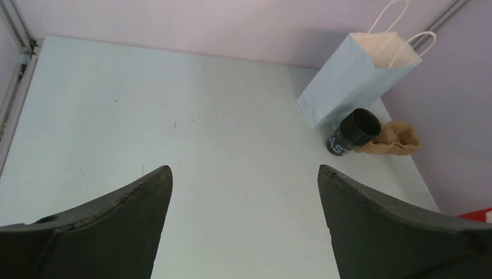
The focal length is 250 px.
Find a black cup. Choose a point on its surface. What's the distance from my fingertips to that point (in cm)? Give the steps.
Where the fingertips would meet: pixel (244, 170), depth ~ 14.9 cm
Black cup: pixel (359, 128), depth ~ 62.9 cm
Ahead = object depth - fingertip depth = 62.9 - 14.9 = 48.0 cm
Right of the fingertips ~ 28.5 cm
Down from the fingertips ~ -4.9 cm
Distance = sqrt(ahead**2 + right**2 + down**2) = sqrt(48.0**2 + 28.5**2 + (-4.9)**2) = 56.0 cm
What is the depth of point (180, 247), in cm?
49.6
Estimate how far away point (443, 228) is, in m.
0.055
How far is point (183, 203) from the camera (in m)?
0.541
